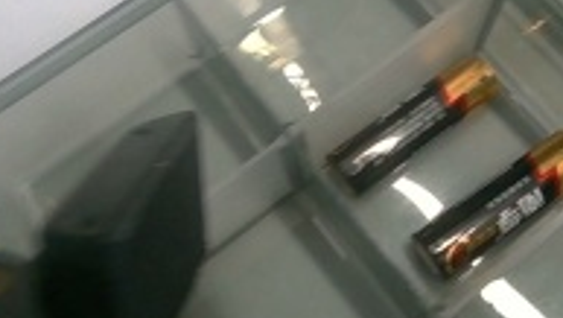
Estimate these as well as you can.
Which one is less deep in the scene, the point at (24, 191) or the point at (389, 65)? The point at (389, 65).
In this picture, how far from the camera is the point at (255, 252)? It's about 0.168m away.
So how far is the point at (506, 118) from the point at (479, 299)? Roughly 0.050m in a straight line.
How far back from the lens is the point at (462, 118)? I'd say 0.165m.
From this vantage point, how far off is the point at (479, 299)? That's 0.158m.
The point at (255, 252) and the point at (24, 191): distance? About 0.066m.
The point at (369, 191) is how far from the point at (389, 65)? ~0.041m
Camera distance of the point at (369, 191)? Somewhere near 0.168m.
